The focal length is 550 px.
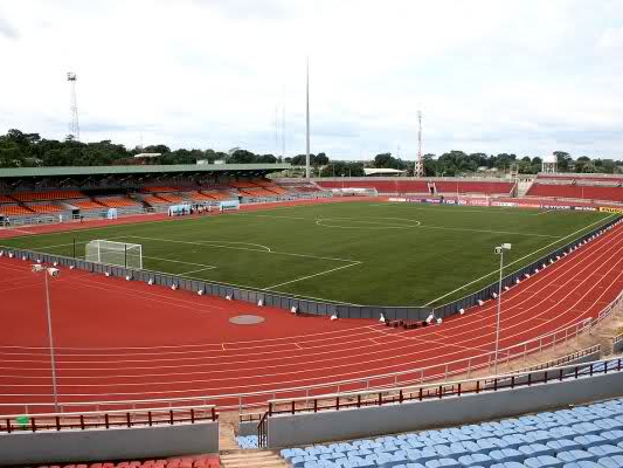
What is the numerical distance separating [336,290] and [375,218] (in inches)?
1710

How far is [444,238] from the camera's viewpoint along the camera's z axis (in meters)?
58.4

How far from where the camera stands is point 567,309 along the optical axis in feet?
103

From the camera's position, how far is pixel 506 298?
3381 cm

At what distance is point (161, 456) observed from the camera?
14112mm

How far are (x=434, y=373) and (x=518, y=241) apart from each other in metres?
37.6

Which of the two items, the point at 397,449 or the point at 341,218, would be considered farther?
the point at 341,218

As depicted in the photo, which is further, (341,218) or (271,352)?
(341,218)

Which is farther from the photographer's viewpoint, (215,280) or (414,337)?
(215,280)

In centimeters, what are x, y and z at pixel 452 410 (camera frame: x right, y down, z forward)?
(415, 516, 1622)

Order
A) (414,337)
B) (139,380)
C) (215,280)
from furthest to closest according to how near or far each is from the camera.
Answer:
(215,280) > (414,337) > (139,380)

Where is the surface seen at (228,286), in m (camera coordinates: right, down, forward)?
(-5.35, 3.36, 35.60)

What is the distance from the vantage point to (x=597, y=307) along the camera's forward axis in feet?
105

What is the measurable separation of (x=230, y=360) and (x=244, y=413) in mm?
4943

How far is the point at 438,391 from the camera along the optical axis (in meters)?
16.8

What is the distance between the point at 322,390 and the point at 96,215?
65.8 meters

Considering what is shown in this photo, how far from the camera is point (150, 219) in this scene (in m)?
76.6

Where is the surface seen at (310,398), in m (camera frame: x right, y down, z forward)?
(-0.03, 4.51, 15.17)

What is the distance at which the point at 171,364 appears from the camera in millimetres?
23405

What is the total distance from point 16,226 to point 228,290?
46.7m

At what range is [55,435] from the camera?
1366cm

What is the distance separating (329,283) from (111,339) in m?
15.5

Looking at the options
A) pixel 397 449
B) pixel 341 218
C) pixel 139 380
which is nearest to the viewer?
pixel 397 449
